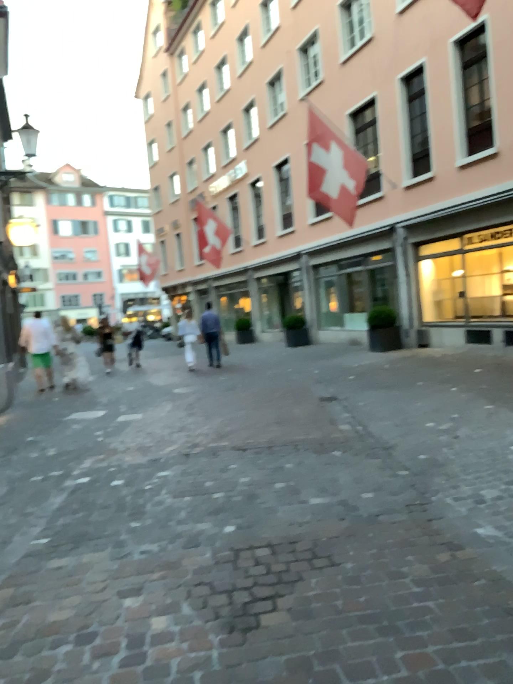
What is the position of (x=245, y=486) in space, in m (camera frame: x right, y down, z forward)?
(-0.07, 1.11, 4.20)

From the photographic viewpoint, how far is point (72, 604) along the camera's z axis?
2641 millimetres

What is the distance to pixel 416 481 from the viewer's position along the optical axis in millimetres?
4062

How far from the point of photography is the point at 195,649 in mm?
2191

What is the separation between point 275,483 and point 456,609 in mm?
1990

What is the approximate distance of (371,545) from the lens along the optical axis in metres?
3.03

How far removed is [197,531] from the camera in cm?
339

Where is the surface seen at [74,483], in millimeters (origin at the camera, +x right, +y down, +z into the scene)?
(-1450, 1197, 4594)

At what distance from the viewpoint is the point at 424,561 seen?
280cm

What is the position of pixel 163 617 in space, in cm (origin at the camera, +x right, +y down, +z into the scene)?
(-40, 121, 245)

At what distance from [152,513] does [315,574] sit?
4.66 feet

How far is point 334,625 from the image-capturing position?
7.48 feet

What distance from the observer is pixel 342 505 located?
368 cm

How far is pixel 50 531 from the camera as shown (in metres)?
3.61
